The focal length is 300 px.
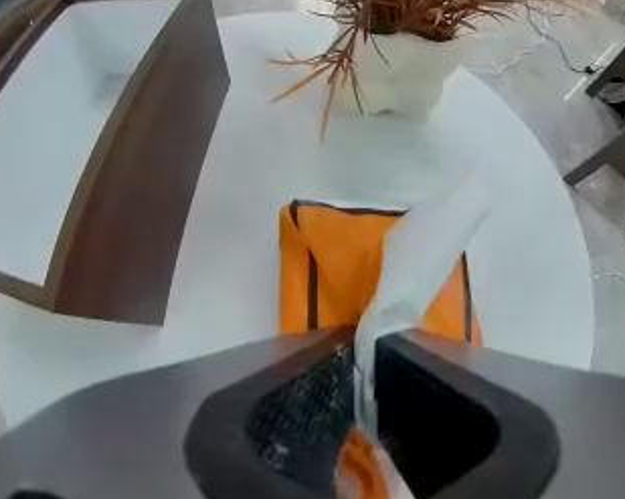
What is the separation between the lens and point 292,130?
22.8 centimetres

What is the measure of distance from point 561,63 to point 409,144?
1830 mm

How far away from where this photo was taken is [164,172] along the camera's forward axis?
0.165m

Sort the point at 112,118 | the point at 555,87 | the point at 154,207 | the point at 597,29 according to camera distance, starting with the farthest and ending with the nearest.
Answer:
the point at 597,29 → the point at 555,87 → the point at 154,207 → the point at 112,118

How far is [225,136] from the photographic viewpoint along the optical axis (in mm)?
225

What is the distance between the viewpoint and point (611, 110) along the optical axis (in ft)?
3.528

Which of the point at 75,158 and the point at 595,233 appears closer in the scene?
the point at 75,158

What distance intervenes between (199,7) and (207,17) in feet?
0.047

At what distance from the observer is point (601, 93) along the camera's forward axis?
105.5 cm

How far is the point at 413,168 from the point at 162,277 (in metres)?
0.191

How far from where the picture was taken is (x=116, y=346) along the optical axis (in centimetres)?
18.9

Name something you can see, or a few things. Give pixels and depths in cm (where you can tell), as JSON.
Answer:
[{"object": "white tissue", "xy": [417, 269]}, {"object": "open brown tray", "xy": [128, 154], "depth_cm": 12.7}, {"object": "round white table", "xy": [537, 196], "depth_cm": 21.5}, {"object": "orange holder", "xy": [314, 281]}]

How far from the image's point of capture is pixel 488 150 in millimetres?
225

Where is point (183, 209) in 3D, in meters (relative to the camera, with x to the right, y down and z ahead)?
(-0.086, -0.024, 0.199)

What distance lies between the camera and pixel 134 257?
0.152 m

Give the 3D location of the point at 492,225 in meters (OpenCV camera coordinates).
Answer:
(0.138, -0.014, 0.211)

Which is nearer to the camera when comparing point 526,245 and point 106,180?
point 106,180

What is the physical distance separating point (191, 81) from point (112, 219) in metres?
0.100
